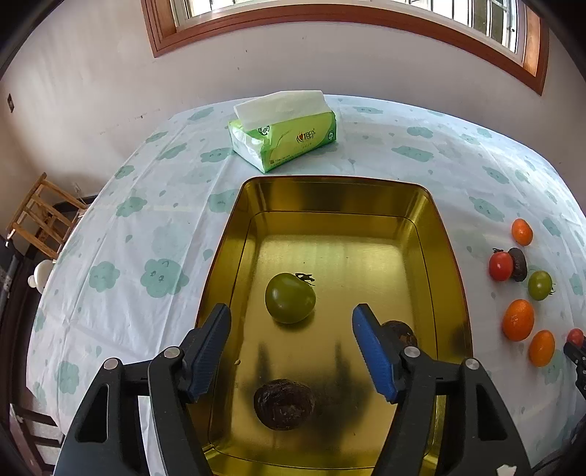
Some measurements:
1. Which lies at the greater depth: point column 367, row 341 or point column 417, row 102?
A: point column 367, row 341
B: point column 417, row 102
B
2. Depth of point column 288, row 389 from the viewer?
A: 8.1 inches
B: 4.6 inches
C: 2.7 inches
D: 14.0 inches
B
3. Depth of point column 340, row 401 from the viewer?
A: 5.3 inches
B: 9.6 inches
A
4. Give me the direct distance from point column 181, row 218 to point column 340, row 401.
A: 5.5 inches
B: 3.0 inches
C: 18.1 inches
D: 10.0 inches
D
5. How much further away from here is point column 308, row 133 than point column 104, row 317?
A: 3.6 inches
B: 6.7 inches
A
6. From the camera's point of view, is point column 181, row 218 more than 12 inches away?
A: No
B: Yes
A
